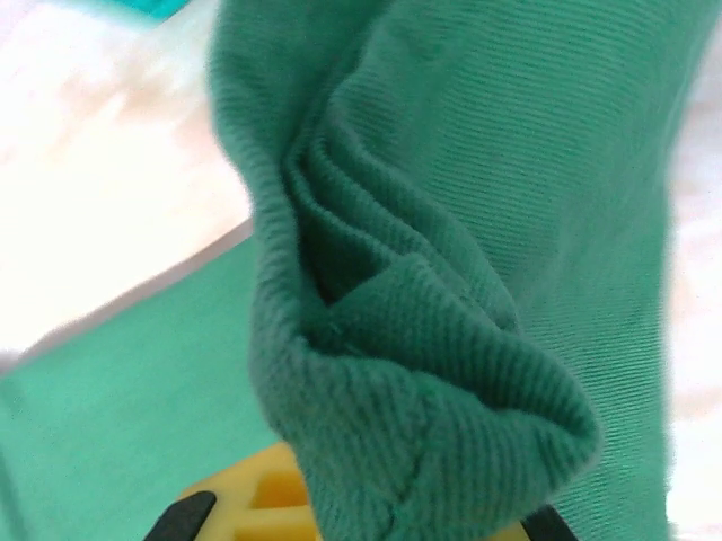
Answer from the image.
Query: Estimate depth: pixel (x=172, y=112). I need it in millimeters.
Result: 253 mm
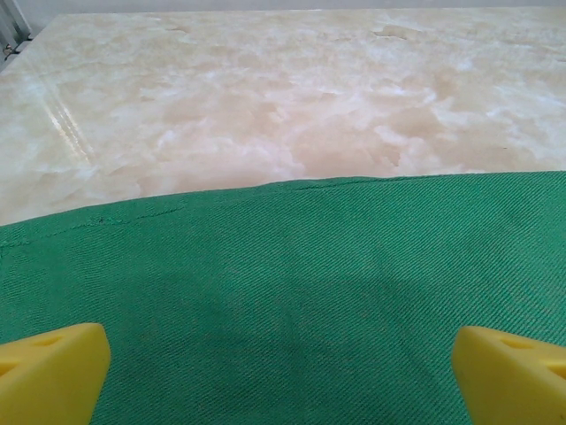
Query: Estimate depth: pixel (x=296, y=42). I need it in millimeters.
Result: 331 mm
